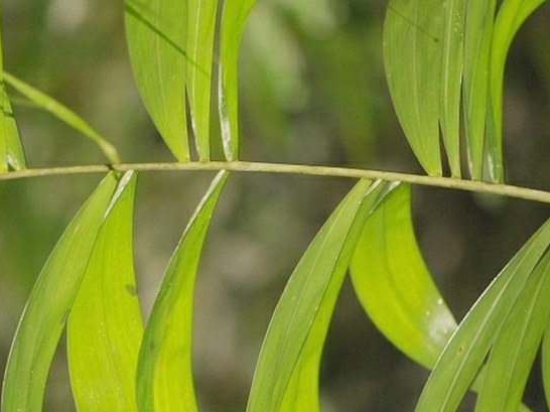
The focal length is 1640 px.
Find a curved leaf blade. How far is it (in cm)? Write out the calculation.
Position in the image: (401, 283)
Edge pixels: (377, 207), (425, 366)
Apparent size = sqrt((425 - 377)**2 + (366 - 207)**2) = 166 px
True size ~ 6.6 cm
Depth = focal length * true size / apparent size = 1640 * 6.6 / 166 = 65.2 cm
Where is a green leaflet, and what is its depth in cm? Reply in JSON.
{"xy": [44, 339], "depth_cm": 55.7}
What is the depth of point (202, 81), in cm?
59.4
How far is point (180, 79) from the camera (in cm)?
59.5
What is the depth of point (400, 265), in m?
0.647
